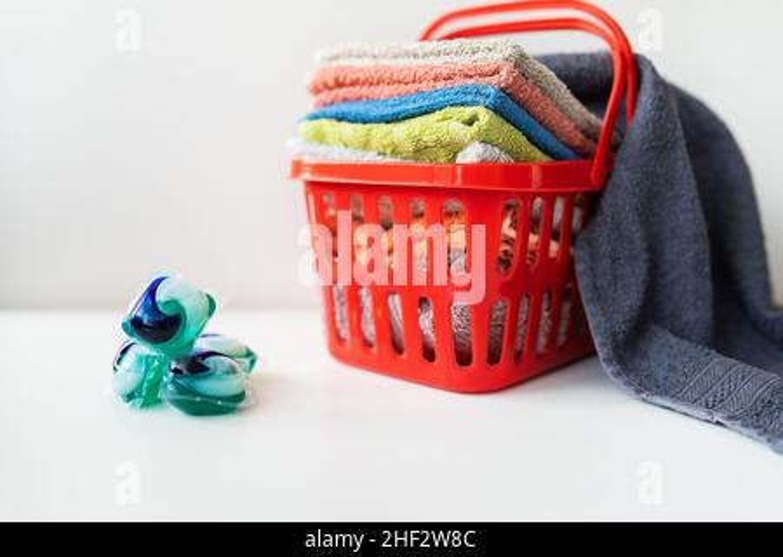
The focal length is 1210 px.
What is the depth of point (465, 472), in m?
0.549
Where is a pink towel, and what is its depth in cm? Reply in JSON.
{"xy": [444, 77], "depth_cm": 63.4}
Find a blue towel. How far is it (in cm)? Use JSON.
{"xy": [444, 101], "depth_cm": 62.5}
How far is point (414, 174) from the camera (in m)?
0.616
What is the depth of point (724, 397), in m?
0.606
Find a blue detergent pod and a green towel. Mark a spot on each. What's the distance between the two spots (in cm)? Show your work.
Blue detergent pod: pixel (169, 315), depth: about 59.0 cm
Green towel: pixel (427, 134), depth: about 62.1 cm
Offset across the image: about 15.6 cm
Depth offset = 62.1 - 59.0 = 3.1 cm
Straight-line distance = sqrt(offset across the image^2 + depth offset^2) = sqrt(15.6^2 + 3.1^2) = 15.9 cm
